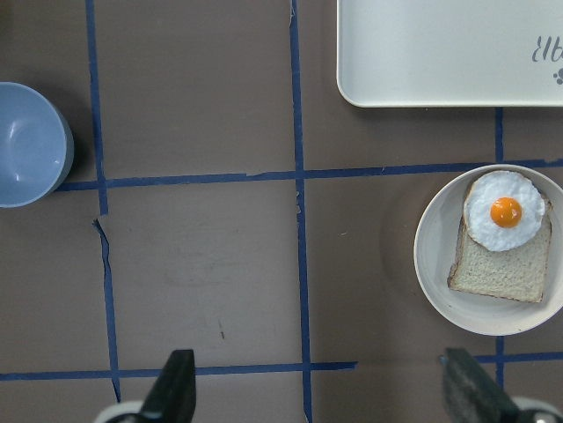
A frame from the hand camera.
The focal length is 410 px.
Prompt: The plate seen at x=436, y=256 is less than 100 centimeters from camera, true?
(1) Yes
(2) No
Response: (1)

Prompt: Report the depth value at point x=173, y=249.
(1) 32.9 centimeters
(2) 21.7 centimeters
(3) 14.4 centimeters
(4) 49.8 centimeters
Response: (4)

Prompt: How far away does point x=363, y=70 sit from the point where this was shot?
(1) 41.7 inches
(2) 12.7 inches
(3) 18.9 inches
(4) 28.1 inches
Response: (3)

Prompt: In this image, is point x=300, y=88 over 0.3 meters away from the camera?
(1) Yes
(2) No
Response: (1)

